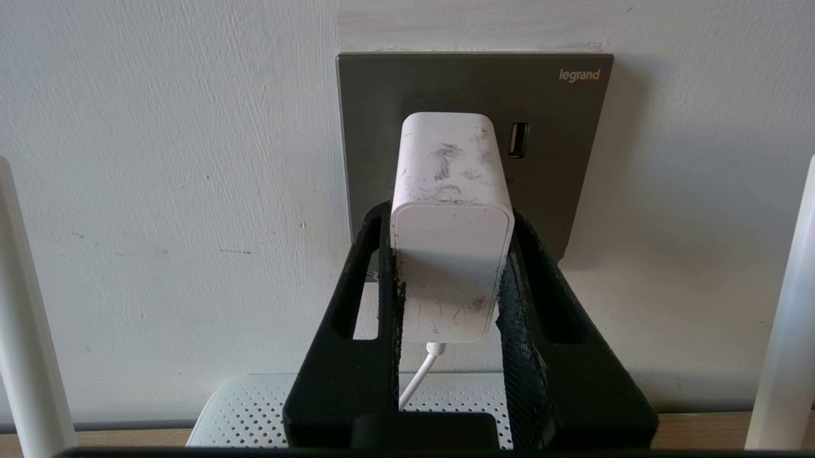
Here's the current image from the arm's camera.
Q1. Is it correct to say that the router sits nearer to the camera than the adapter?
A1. no

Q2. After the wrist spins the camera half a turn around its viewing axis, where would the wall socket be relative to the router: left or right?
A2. left

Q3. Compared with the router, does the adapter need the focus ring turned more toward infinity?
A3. no

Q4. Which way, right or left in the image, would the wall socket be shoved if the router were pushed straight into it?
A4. right

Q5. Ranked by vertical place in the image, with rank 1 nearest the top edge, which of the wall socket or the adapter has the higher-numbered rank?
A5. the adapter

